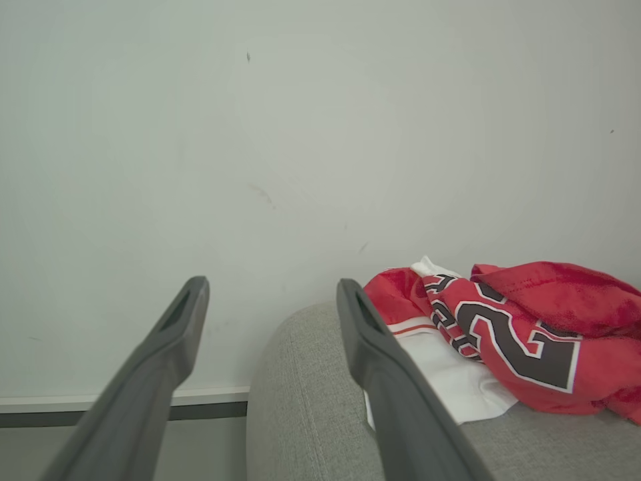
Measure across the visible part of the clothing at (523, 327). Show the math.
Real span: about 9.2 cm
Opposite edges: (497, 378), (558, 263)
Span in pixels = sqrt((558 - 497)^2 + (378 - 263)^2) = 130 px
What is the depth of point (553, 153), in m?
0.469
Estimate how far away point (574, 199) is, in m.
0.507
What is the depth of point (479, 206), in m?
0.493
